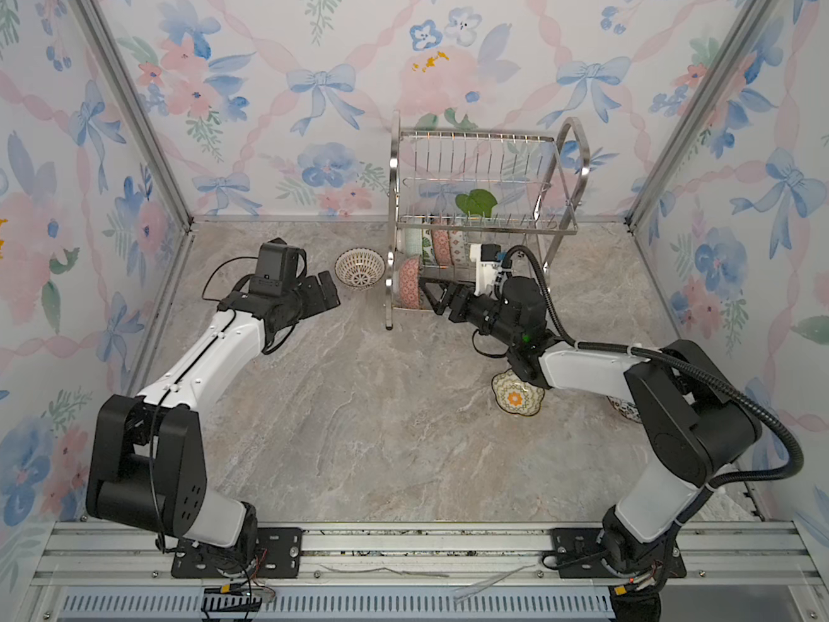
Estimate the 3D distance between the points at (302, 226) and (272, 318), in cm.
61.5
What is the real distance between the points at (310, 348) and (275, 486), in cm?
27.4
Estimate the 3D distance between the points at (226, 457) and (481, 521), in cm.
46.3
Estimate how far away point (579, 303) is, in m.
1.075
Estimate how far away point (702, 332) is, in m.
1.016
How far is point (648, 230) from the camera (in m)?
1.230
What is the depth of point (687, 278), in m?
1.070
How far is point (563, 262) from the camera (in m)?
1.153
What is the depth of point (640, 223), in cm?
124.9
